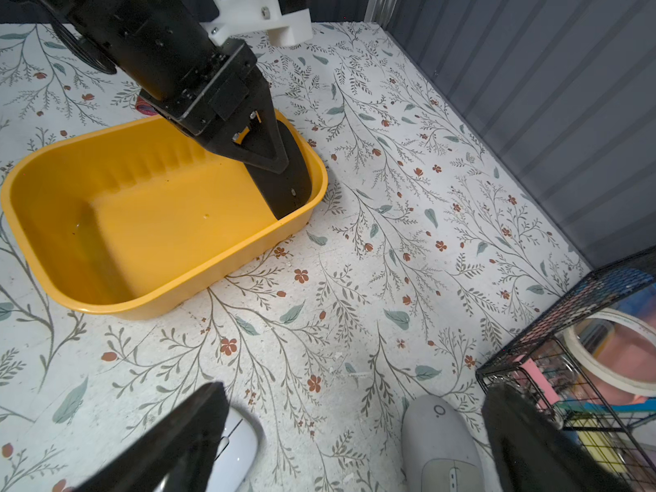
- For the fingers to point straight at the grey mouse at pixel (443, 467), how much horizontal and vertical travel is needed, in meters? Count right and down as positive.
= +0.070, +0.174
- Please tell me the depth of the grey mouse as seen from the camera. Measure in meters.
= 0.232
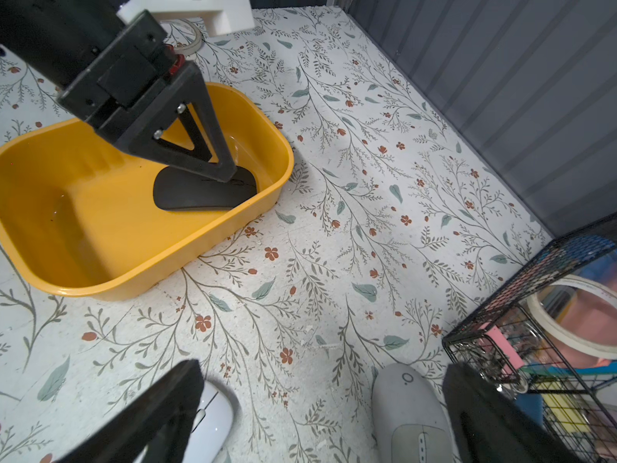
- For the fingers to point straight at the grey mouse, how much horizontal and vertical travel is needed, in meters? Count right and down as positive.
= +0.074, +0.159
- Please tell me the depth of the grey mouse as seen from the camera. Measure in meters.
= 0.229
